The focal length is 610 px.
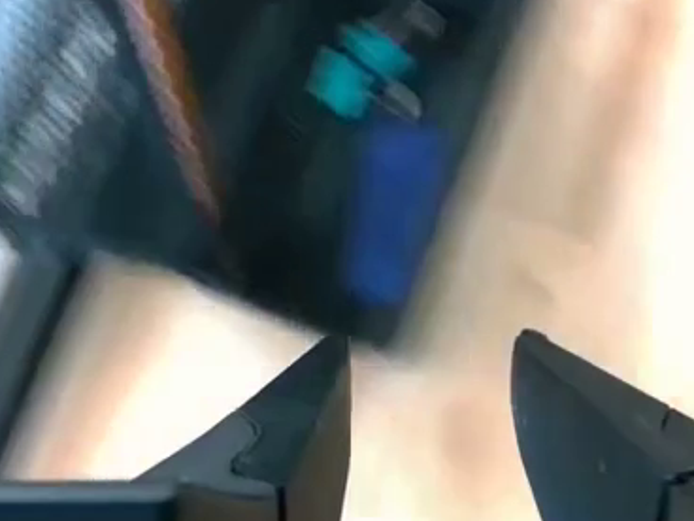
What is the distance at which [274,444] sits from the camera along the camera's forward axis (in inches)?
2.60

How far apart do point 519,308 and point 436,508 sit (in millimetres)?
57

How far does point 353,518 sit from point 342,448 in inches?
3.43

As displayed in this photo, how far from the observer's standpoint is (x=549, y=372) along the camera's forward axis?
0.281ft

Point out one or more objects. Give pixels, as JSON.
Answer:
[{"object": "orange pencil", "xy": [159, 65]}]

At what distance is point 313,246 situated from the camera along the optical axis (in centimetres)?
17.3

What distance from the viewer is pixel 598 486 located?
71mm

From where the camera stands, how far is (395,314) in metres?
0.168

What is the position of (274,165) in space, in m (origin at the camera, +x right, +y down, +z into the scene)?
(-0.021, -0.028, 0.181)

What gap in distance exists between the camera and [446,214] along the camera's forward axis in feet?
0.565

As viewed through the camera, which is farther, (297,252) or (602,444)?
(297,252)

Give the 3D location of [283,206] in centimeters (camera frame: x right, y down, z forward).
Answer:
(-1.8, -1.6, 17.8)

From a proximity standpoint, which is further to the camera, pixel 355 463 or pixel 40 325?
pixel 40 325

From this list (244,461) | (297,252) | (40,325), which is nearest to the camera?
(244,461)

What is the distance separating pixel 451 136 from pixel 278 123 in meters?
0.052

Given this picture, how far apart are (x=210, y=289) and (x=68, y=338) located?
0.193 feet

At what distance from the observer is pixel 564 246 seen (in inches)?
6.32

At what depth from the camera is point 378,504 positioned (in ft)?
0.539
